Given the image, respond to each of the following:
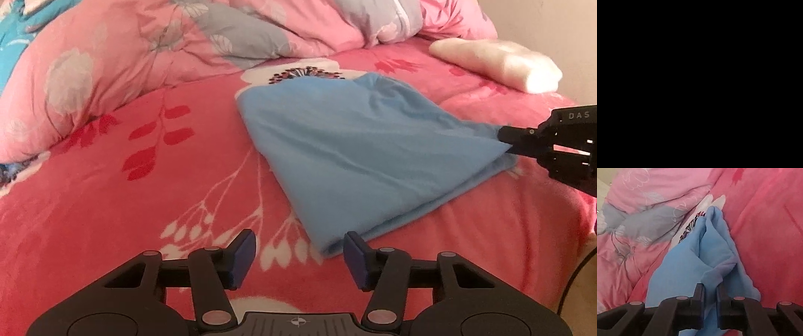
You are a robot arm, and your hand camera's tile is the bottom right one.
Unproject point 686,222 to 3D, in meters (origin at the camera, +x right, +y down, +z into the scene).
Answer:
(-0.034, -0.077, 0.556)

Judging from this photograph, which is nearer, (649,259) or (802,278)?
(802,278)

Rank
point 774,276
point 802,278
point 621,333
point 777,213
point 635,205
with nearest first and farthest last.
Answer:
point 621,333
point 802,278
point 774,276
point 777,213
point 635,205

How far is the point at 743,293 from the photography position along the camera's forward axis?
15.8 cm

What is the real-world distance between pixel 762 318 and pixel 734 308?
0.073ft

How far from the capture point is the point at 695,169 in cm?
53.5

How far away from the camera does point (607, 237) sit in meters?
0.62

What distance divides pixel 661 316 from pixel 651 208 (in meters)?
0.51

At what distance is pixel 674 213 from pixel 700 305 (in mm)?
483

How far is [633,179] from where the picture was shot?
519 mm

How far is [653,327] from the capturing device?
0.238ft

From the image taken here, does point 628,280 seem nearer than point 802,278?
No

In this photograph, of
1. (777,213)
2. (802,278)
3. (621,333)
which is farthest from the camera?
(777,213)

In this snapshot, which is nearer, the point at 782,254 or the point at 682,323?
the point at 682,323

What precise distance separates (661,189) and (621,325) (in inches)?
19.92

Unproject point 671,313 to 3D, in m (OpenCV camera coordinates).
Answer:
(-0.012, 0.026, 0.085)

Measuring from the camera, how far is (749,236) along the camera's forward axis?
0.22 m

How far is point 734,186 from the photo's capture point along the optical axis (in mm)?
395

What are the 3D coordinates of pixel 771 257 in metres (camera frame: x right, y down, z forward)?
(0.058, 0.005, 0.165)

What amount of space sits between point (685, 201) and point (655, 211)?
85 mm

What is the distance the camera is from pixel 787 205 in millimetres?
184

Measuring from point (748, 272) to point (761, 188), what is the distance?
0.13 meters

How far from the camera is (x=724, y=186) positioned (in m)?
0.45
